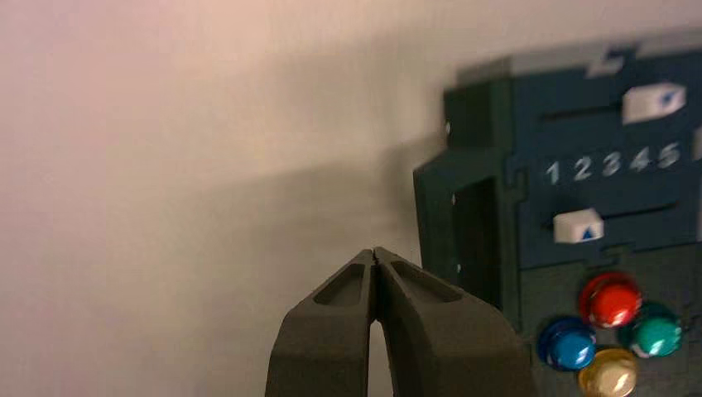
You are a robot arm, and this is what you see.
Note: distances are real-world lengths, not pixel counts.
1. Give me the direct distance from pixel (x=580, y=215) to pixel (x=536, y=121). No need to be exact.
About 0.05 metres
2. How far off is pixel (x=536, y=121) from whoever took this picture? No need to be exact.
About 0.18 metres
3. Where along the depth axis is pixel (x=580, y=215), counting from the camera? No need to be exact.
About 0.18 metres
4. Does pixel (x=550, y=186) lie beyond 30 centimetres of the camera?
No
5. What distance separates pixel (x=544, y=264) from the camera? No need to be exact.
About 0.19 metres
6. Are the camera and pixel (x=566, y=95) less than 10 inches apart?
Yes
